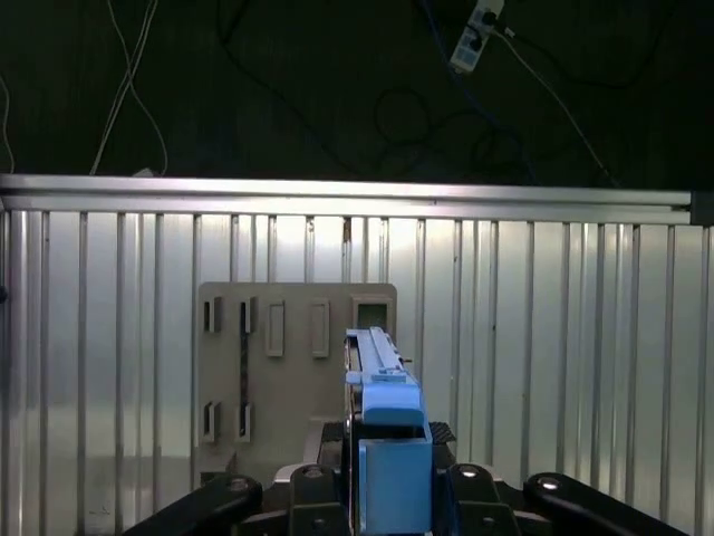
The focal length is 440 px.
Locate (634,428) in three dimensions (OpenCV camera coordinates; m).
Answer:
(0.310, 0.172, 0.485)

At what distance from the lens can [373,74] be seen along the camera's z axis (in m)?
1.30

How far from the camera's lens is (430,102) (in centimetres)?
130.8

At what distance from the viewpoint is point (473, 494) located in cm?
10.2

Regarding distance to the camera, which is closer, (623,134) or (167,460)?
(167,460)

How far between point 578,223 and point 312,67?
41.48 inches

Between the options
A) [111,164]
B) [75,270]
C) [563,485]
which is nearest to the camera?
[563,485]

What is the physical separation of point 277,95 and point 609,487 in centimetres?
122.6

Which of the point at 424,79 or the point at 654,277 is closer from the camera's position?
the point at 654,277

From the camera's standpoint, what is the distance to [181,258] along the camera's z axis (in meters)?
0.47

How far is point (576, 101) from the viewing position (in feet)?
4.34

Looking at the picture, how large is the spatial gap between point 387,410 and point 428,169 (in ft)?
4.12

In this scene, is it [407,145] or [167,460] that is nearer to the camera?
[167,460]

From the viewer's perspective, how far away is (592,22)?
4.333 feet

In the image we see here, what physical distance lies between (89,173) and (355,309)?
1.20 m

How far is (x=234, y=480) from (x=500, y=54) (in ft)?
4.81

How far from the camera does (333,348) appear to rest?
18.28 inches

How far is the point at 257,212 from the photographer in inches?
18.55

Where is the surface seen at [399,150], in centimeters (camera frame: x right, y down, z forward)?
(13.5, -36.3, 131.2)

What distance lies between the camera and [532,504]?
0.11 metres

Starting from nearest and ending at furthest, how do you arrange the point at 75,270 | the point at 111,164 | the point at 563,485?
the point at 563,485, the point at 75,270, the point at 111,164

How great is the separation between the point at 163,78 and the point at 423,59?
0.77 metres

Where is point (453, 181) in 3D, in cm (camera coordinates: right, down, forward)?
(29.5, -27.2, 131.9)
